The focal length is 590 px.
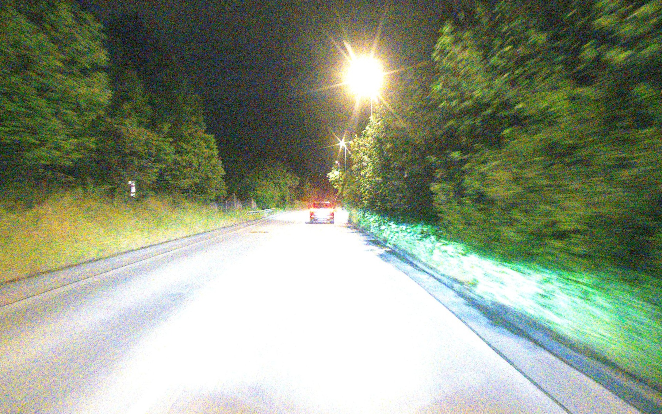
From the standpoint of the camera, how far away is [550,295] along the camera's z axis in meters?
6.84

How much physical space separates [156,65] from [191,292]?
1951cm

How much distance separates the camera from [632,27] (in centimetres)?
666

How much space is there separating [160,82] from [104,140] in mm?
7726

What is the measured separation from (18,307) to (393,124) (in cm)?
1215

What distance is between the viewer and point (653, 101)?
6.67 meters

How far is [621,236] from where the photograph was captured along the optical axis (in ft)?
18.7

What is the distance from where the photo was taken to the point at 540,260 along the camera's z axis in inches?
260

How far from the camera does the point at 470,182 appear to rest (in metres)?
10.6

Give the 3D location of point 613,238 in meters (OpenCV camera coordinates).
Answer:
(2.70, 0.29, 5.62)

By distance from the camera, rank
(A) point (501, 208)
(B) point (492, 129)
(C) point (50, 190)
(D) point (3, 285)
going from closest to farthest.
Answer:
(A) point (501, 208), (D) point (3, 285), (B) point (492, 129), (C) point (50, 190)

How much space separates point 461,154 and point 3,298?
8.12 meters

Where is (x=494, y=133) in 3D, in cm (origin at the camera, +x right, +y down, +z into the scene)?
(332, -142, 1190)

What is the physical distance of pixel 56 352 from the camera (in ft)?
20.4

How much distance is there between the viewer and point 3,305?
903 centimetres

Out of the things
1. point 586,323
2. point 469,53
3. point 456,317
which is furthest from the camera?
point 469,53

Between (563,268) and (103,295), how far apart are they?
7346 mm

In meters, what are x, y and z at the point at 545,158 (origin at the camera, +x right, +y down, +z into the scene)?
(2.81, -0.61, 7.70)

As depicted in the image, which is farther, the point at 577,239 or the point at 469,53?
the point at 469,53

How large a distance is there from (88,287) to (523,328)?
7.79 meters

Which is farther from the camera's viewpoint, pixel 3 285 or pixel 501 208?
pixel 3 285

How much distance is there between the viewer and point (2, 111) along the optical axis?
439 inches

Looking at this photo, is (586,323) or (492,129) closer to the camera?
(586,323)
